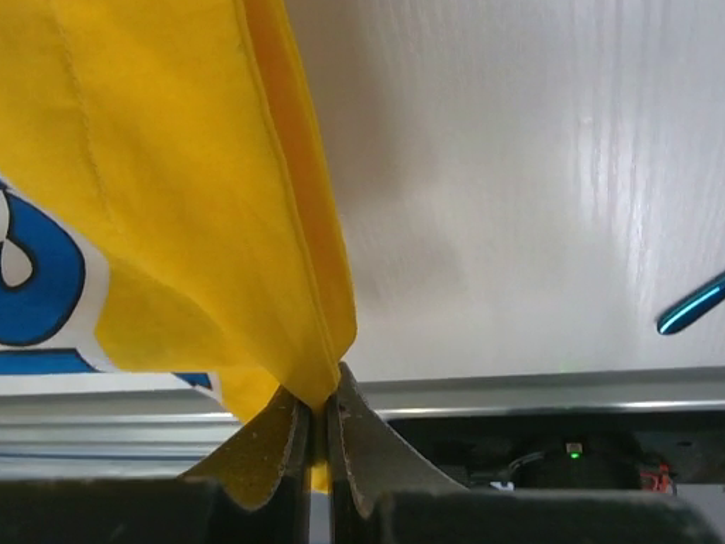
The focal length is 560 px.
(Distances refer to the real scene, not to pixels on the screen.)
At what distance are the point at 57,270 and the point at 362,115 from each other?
0.364 feet

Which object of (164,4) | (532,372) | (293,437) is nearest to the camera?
(293,437)

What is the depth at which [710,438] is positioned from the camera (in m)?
0.276

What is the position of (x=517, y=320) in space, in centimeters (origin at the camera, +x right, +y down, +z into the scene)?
(6.1, 1.9, 22.1)

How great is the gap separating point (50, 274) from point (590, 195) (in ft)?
0.567

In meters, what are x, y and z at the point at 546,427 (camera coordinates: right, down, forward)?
(0.093, 0.079, 0.282)

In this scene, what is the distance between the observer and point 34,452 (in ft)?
1.372

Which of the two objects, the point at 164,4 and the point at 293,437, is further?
the point at 164,4

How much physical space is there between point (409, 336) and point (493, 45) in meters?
0.131

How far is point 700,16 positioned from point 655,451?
0.235m

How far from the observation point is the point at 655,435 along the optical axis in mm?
278

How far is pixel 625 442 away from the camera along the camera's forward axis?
27.8 cm

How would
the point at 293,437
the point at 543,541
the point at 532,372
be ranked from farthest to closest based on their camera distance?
the point at 532,372 → the point at 293,437 → the point at 543,541

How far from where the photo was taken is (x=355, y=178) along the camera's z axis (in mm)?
172

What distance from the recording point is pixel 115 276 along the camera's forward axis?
17.4 cm

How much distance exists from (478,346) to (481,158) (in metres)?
0.103

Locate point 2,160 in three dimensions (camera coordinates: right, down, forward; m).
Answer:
(-0.099, -0.031, 0.147)

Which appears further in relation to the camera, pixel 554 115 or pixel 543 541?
pixel 554 115

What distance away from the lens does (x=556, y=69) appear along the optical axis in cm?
14.0

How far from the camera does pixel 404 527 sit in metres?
0.032

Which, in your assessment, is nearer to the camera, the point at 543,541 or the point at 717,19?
the point at 543,541

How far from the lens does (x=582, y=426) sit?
10.92 inches

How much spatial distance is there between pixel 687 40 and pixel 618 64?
15 millimetres
